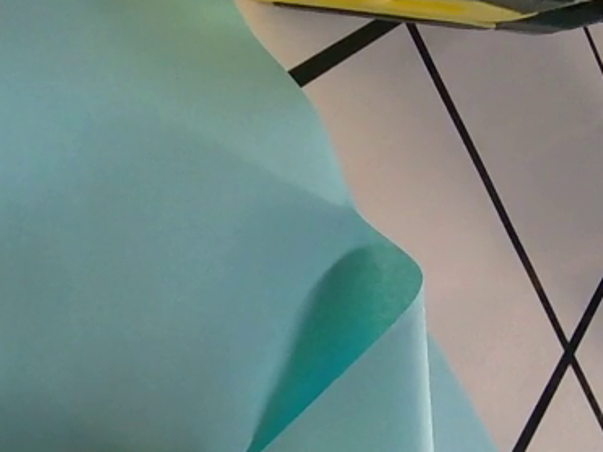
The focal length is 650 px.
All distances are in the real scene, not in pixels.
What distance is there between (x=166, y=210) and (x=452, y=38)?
10.4cm

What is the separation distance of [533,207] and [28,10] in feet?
0.46

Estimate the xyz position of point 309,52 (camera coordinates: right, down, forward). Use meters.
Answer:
(0.001, -0.034, 0.133)

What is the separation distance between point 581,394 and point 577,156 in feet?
0.24

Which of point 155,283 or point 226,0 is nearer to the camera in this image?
point 155,283

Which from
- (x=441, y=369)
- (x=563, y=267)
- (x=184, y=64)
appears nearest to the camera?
(x=184, y=64)

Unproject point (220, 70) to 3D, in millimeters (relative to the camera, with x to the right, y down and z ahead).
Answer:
(-15, -27, 115)

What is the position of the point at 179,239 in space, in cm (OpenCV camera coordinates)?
(-1.9, 0.2, 10.1)

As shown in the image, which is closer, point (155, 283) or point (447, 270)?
point (155, 283)

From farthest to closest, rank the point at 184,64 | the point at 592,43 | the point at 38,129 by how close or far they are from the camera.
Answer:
the point at 592,43
the point at 184,64
the point at 38,129

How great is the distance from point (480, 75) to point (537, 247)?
0.05 m

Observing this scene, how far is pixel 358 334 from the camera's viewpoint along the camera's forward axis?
0.393 feet

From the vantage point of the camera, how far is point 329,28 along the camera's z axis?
139 millimetres

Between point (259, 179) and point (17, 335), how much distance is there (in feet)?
0.17

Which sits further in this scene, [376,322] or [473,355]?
[473,355]

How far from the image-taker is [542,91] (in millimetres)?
204

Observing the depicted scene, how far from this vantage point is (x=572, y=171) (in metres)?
0.21

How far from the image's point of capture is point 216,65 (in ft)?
0.38

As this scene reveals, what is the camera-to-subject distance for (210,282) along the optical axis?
0.10 metres

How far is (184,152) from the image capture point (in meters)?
0.11

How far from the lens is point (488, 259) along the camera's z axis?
16.3 cm

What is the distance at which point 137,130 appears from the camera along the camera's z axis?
0.10 meters

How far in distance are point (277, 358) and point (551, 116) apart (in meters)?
0.14
